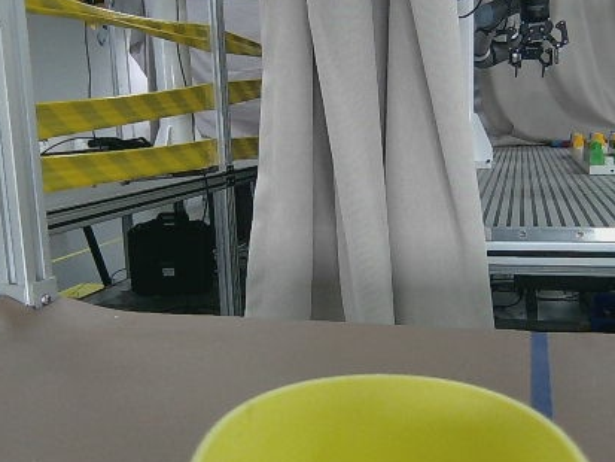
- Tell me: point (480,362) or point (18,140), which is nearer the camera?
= point (480,362)
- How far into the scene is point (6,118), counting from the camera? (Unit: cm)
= 51.9
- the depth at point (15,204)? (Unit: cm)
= 53.6
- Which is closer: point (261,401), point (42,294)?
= point (261,401)
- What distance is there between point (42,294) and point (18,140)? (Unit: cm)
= 12.1
